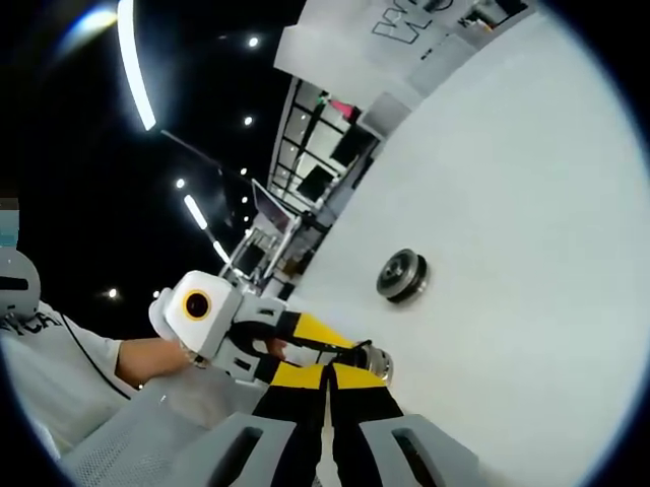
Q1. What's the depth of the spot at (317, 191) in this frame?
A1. Roughly 277.2 centimeters.

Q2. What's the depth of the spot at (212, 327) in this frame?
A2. Roughly 16.6 centimeters.

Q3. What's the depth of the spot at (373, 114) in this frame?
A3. Roughly 144.1 centimeters.

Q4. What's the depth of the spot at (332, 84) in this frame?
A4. Roughly 191.0 centimeters.

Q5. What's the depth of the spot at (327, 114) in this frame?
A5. Roughly 298.7 centimeters.

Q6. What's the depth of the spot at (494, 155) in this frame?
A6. Roughly 13.3 centimeters.

